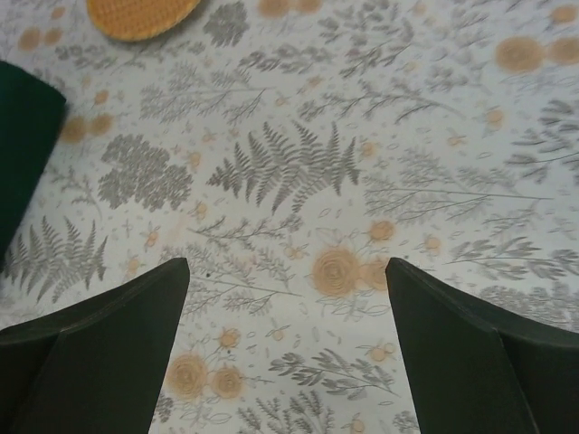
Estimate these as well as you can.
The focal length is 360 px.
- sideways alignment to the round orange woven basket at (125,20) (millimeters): left by 206
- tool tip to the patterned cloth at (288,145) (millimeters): 234
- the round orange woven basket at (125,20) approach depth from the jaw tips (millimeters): 392
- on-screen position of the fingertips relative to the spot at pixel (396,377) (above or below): above
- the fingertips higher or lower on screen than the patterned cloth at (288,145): lower
